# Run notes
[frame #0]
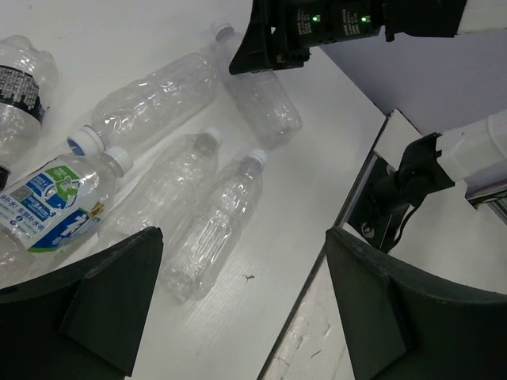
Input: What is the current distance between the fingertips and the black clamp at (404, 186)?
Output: That's about 413 millimeters.
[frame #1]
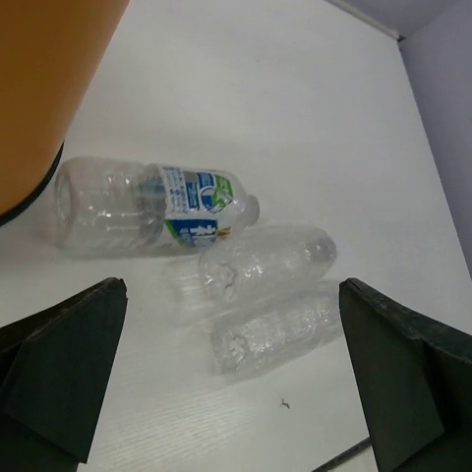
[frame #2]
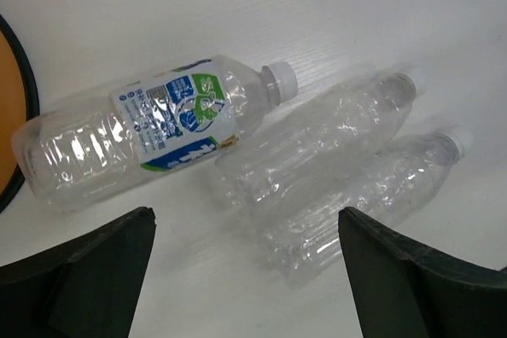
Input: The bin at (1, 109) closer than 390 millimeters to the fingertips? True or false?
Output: true
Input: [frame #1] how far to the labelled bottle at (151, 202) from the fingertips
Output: Roughly 166 millimeters.
